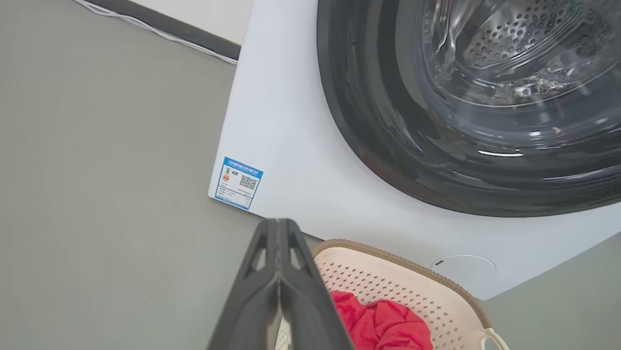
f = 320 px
Prompt: Where in the image can you see the basket?
Response: (454, 328)

Prompt: dist the spot at (385, 279) to the spot at (459, 293), in centimetres? A rough figure will do.
Response: 11 cm.

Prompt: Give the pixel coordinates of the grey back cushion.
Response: This photo doesn't show any grey back cushion.

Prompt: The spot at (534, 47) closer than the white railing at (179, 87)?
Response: I can't answer that: there isn't a white railing in the photo.

Prompt: What's the range from the camera to the spot at (141, 169), in centimetres? A rough figure will do.
Response: 59 cm.

